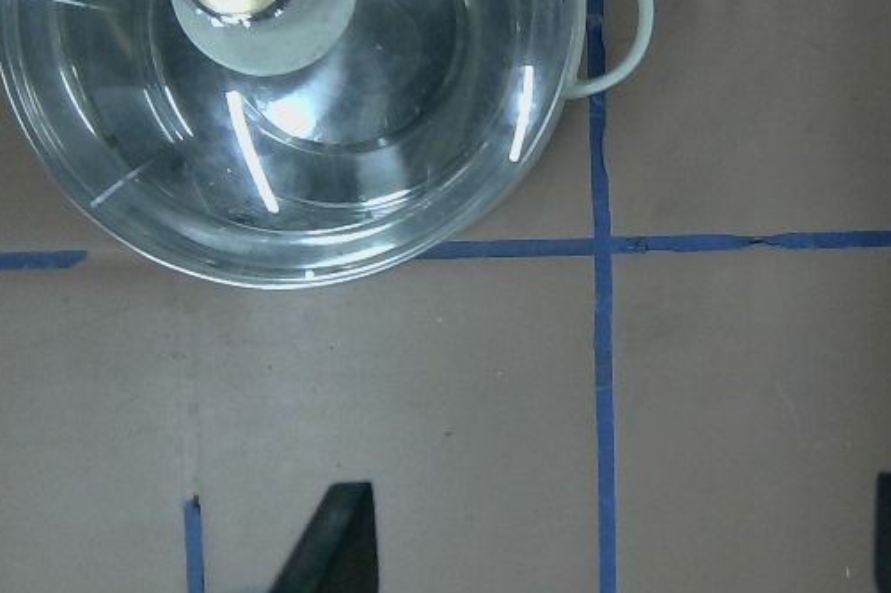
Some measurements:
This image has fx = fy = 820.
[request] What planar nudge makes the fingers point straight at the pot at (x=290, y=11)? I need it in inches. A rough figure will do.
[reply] 4in to the left; 4in up.
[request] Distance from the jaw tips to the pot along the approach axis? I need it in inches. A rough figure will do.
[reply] Approx. 5in.
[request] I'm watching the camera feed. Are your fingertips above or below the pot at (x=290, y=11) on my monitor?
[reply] Below.
